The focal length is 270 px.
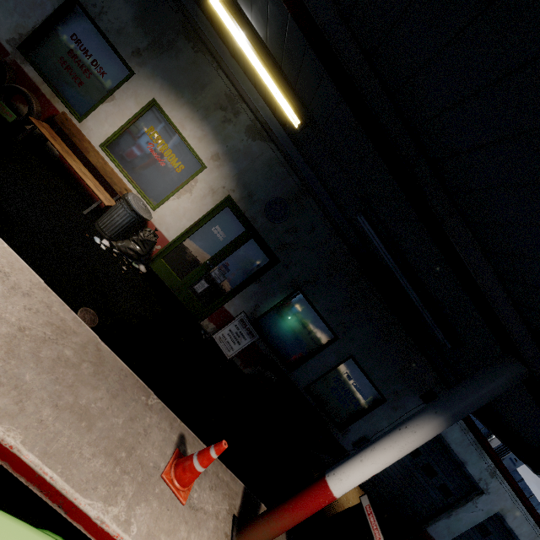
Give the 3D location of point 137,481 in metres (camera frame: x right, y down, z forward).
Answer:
(-1.35, 2.16, 2.76)

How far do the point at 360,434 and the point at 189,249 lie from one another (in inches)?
268

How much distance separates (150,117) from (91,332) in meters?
4.71

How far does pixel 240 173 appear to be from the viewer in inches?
238

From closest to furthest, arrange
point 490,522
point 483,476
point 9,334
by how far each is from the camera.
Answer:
point 9,334 < point 483,476 < point 490,522

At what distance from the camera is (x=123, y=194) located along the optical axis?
18.2 feet

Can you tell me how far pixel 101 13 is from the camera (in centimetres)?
537

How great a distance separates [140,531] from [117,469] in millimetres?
565

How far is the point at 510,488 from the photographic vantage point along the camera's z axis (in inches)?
360

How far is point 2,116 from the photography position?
5191 mm

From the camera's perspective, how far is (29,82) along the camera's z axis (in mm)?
5562

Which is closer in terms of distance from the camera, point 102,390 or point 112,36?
point 102,390

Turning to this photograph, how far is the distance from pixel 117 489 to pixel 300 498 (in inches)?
78.9

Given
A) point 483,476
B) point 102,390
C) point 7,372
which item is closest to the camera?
point 7,372

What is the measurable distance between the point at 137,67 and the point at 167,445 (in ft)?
22.6

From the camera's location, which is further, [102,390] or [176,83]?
[176,83]

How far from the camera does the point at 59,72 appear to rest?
18.3ft

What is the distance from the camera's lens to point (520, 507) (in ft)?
30.7

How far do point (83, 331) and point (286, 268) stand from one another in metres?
4.24

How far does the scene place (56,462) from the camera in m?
2.29

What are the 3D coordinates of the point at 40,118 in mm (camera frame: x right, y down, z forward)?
(-4674, -3079, 5488)

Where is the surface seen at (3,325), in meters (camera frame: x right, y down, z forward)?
(-2.60, 0.54, 2.63)
